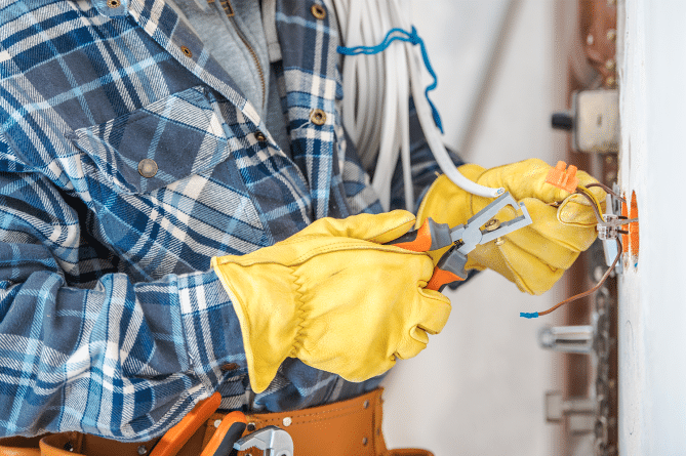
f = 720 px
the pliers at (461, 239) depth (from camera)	732mm.
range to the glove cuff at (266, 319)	684mm.
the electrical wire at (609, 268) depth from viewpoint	663mm.
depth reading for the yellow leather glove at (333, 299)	700mm.
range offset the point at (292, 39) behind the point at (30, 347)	229mm.
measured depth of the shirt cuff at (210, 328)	714mm.
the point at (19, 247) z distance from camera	717mm.
